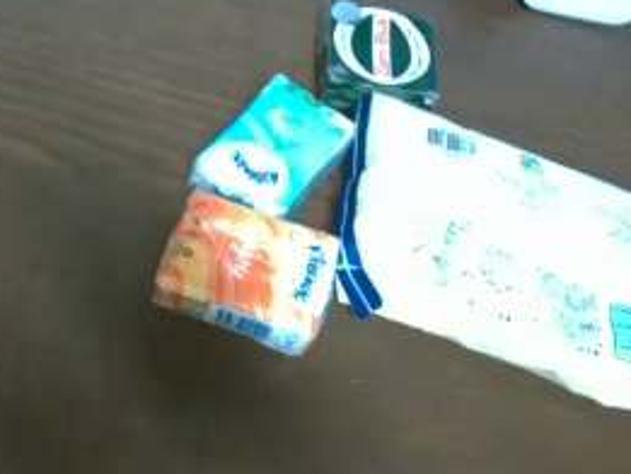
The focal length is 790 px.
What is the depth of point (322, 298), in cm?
34.6
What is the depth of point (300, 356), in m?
0.363
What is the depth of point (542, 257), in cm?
36.5
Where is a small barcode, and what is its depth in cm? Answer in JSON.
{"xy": [448, 139], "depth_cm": 38.4}
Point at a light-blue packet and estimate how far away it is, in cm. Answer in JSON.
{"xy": [267, 160], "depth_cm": 37.0}
